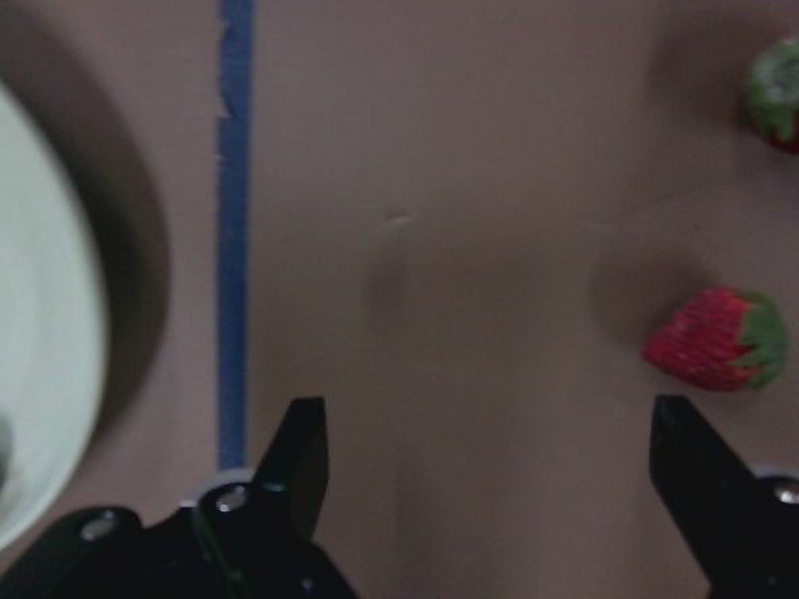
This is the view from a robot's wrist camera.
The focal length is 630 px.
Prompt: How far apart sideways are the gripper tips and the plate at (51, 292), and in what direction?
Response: Something like 5.0 inches to the left.

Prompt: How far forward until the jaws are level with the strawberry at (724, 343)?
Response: 0.8 inches more.

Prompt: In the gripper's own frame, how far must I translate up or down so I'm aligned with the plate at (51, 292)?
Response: Shift 1.1 inches up.

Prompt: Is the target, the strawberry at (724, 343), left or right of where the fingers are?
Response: Confirmed: right.

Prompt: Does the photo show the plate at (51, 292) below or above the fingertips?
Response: In the photo, the plate at (51, 292) is above the fingertips.

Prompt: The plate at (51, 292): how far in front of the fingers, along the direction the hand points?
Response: The plate at (51, 292): 1.2 inches.

